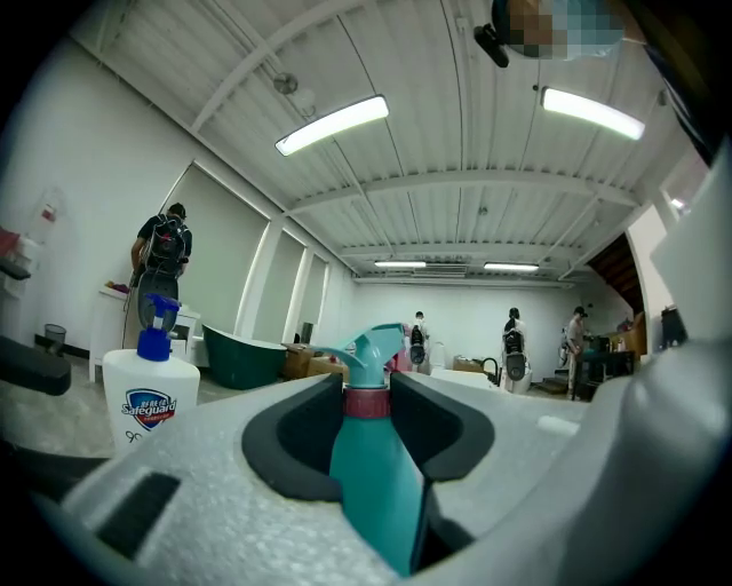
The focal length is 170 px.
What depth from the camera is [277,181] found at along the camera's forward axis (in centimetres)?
225.8

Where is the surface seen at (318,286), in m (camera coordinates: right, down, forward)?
(-1.151, -0.096, 4.026)

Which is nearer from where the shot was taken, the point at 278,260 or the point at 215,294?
the point at 215,294

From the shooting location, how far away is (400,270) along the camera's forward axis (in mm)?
4648

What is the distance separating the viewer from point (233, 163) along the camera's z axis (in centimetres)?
165.7

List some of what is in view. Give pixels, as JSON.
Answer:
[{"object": "teal spray bottle", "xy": [373, 470]}]

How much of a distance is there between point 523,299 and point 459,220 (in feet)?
9.497

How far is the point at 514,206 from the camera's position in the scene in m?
1.954

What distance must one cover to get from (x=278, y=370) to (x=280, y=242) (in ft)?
7.271

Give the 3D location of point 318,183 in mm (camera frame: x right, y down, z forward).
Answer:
(-722, -1606, 2295)

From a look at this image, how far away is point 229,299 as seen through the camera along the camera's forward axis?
2155 millimetres

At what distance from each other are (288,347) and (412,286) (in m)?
3.397

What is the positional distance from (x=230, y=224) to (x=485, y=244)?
14.537ft

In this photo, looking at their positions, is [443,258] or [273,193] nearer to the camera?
[273,193]

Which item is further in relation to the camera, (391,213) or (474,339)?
(474,339)

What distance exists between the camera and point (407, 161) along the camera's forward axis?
1.767 meters

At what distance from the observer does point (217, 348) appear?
155.4 cm

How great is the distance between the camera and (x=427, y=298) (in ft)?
14.354
